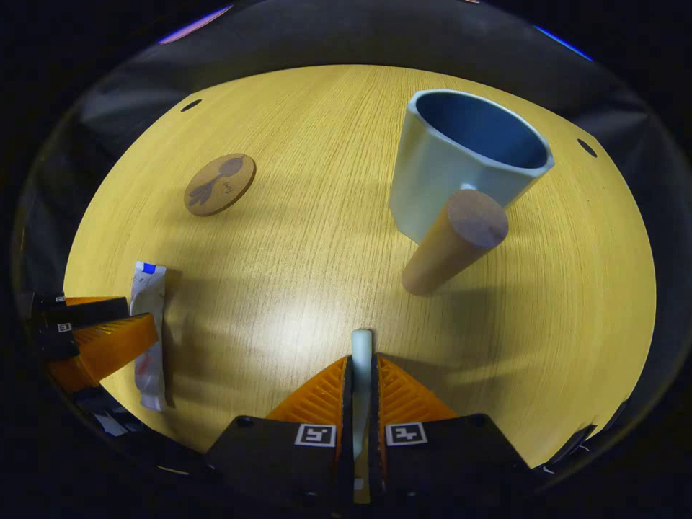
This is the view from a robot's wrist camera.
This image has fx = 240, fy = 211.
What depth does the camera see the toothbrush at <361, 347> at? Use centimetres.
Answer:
13.1 cm
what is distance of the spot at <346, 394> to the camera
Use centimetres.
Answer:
9.1 cm
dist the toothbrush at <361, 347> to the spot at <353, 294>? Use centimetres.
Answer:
4.0 cm
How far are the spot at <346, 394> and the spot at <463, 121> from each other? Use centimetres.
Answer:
18.2 cm
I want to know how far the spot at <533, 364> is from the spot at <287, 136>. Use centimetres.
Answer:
33.6 cm
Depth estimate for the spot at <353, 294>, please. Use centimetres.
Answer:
15.1 cm
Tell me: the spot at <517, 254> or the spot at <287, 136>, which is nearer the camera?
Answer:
the spot at <517, 254>
